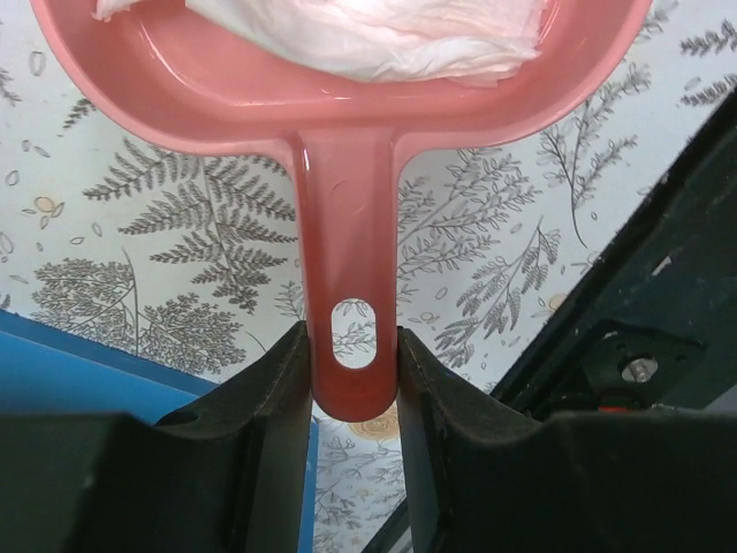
### distance camera the surface at (309, 172)
A rough figure will do. Write numbers in words.
four inches

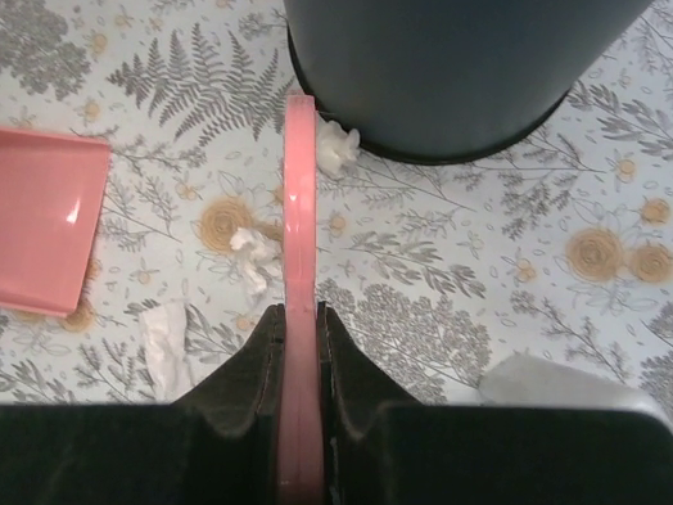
### distance camera the surface at (537, 134)
A rough figure will do. Write numbers in words.
fifteen inches

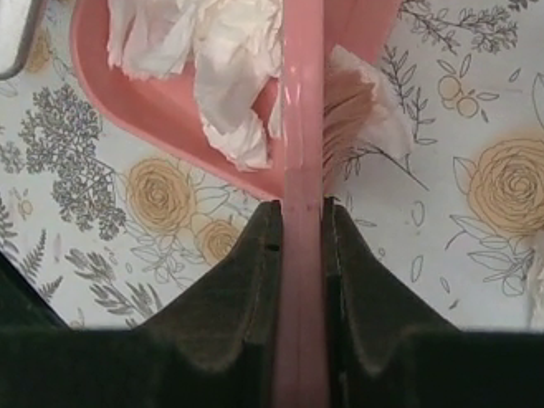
### distance camera the surface at (101, 68)
A rough figure will do. Write numbers in words.
eleven inches

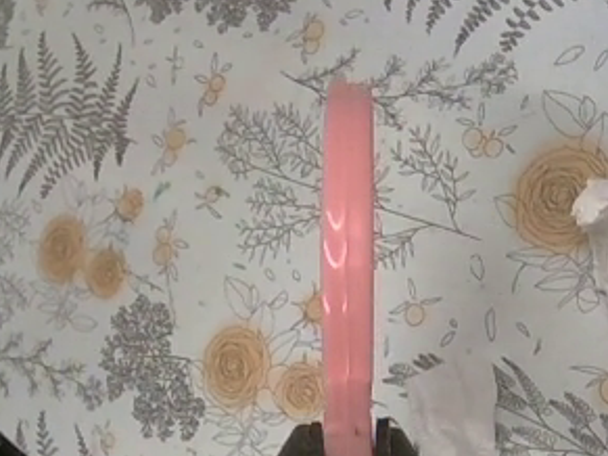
### distance camera the surface at (232, 53)
A rough figure will do. Write numbers in words.
seventeen inches

